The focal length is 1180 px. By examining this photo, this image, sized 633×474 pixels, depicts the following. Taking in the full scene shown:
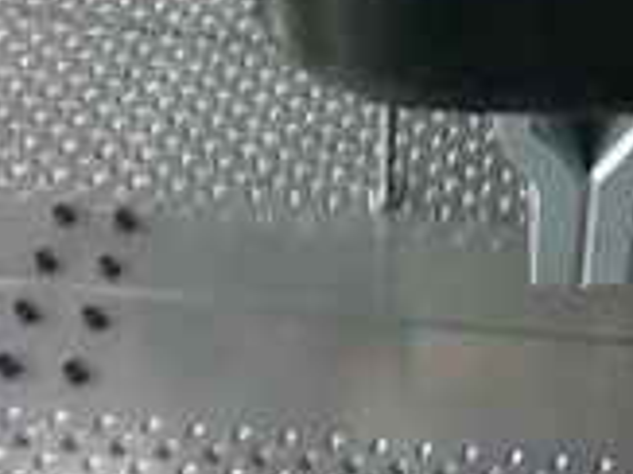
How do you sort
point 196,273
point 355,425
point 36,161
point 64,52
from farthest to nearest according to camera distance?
point 64,52 → point 36,161 → point 196,273 → point 355,425

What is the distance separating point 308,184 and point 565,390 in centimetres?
17.7

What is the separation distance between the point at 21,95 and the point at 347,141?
179 millimetres

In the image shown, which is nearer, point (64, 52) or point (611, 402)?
point (611, 402)

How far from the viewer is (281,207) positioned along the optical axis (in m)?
0.618

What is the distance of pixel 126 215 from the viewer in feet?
2.017

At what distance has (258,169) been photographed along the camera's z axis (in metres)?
0.636

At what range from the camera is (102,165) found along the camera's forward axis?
638 millimetres

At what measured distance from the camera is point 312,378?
0.551m

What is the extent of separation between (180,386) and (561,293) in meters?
0.187

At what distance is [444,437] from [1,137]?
0.948 ft

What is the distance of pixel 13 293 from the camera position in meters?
0.586

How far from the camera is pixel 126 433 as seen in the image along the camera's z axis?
0.537m

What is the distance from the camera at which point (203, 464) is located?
20.68 inches

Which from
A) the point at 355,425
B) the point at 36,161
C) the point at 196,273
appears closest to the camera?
the point at 355,425

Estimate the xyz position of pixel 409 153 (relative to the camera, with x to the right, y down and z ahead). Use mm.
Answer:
(50, -45, 641)

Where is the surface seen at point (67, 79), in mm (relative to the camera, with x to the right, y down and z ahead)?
(-136, -88, 679)

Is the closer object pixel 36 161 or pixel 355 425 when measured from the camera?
pixel 355 425

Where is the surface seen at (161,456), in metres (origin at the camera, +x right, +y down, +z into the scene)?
(-0.066, 0.095, 0.531)

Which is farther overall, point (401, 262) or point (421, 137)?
point (421, 137)

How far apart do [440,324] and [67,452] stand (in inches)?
6.89

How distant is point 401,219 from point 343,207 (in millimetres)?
31

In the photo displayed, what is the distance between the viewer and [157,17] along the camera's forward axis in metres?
0.712
